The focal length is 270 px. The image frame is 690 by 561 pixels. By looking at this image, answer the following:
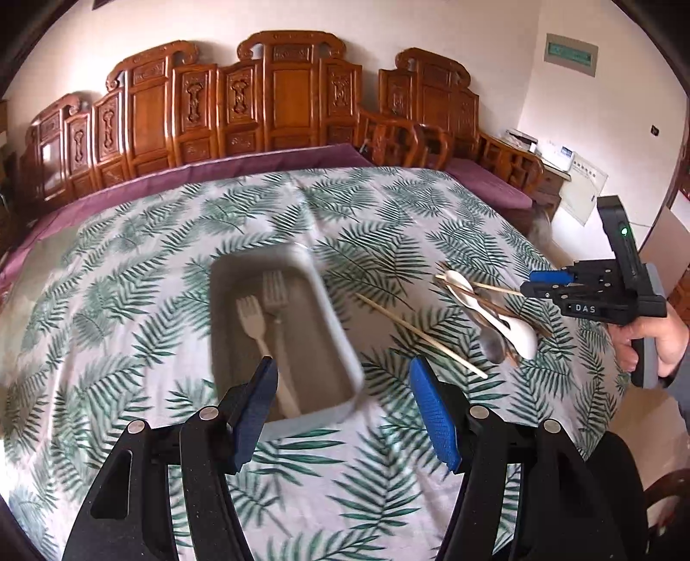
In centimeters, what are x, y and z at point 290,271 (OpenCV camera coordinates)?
(-7.0, -2.9, 33.7)

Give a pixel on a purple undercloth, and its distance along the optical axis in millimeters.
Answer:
(215, 171), 887 millimeters

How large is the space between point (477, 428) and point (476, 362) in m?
0.250

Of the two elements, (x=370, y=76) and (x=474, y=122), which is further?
(x=474, y=122)

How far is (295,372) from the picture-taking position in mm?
258

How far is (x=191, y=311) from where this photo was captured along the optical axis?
11.60 inches

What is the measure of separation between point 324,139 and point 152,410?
128.9 cm

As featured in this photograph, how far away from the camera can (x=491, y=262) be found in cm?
43.5

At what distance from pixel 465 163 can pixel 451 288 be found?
1278 millimetres

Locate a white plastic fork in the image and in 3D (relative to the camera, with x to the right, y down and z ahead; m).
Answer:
[255,324], at (-0.100, 0.034, 0.285)

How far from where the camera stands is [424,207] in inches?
21.68

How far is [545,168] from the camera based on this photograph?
1.095 meters

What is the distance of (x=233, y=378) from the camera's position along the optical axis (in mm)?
241

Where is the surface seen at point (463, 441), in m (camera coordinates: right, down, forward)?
(0.037, 0.046, 0.067)

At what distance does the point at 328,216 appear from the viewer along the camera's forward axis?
473 mm

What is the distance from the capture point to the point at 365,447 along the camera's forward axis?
212 millimetres

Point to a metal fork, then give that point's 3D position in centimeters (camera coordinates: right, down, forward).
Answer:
(272, 290), at (-8.8, -0.4, 31.7)

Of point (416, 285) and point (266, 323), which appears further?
point (416, 285)

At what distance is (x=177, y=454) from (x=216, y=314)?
8.45 inches

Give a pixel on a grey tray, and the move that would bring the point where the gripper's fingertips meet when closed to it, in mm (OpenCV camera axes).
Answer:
(334, 322), offset (-10, -7, 127)

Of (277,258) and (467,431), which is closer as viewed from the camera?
(467,431)
